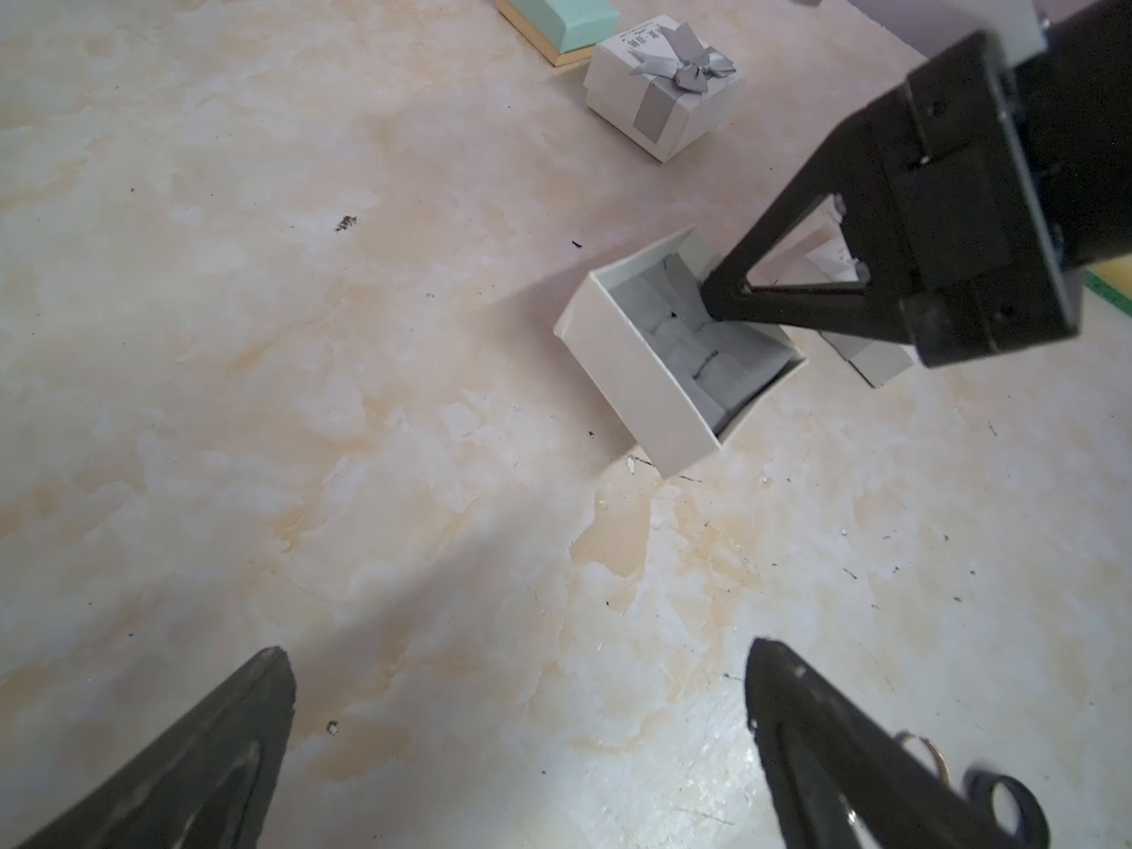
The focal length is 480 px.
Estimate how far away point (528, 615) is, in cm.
17.6
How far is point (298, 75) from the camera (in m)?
0.284
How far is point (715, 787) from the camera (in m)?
0.163
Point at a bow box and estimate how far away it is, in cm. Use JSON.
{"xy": [662, 83], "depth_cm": 28.1}
